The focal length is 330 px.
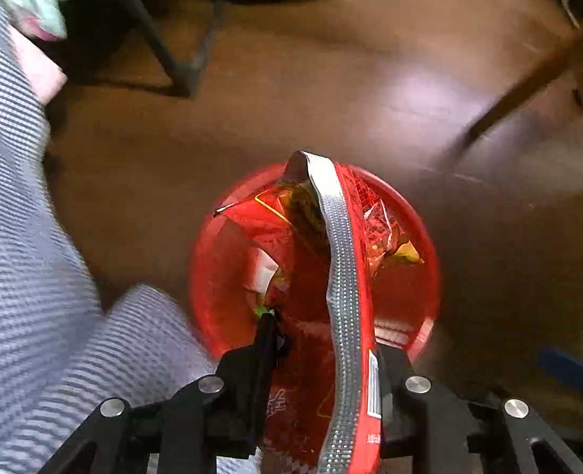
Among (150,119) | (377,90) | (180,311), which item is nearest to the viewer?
(180,311)

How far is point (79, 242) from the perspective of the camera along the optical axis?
419 millimetres

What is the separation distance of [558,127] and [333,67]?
22.71 inches

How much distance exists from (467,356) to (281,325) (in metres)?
0.46

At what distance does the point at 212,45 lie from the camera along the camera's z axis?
1.668 feet

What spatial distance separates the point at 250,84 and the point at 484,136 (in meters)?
0.44

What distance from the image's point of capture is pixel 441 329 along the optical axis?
1.459ft

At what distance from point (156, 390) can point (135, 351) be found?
26mm

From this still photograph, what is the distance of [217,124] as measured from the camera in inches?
18.80

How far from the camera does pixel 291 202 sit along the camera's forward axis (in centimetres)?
10.5

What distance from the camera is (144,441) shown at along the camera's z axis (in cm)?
6.3

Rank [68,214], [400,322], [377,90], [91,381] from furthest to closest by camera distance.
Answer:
[377,90], [68,214], [400,322], [91,381]

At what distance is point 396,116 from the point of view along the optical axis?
51.5cm

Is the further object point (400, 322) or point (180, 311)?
point (400, 322)

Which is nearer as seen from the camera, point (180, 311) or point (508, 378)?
point (180, 311)

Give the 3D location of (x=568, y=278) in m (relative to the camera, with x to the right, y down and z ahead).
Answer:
(0.562, 0.084, 0.490)

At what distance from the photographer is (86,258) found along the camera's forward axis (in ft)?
1.36

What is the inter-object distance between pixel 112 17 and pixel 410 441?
79.1cm

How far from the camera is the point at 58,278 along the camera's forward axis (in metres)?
0.21

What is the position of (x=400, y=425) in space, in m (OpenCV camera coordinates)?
(0.025, 0.045, 0.066)

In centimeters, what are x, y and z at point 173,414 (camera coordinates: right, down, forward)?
(-2.8, 4.1, 6.5)

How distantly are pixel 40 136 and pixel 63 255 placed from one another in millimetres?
169

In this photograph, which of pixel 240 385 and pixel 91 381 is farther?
pixel 91 381
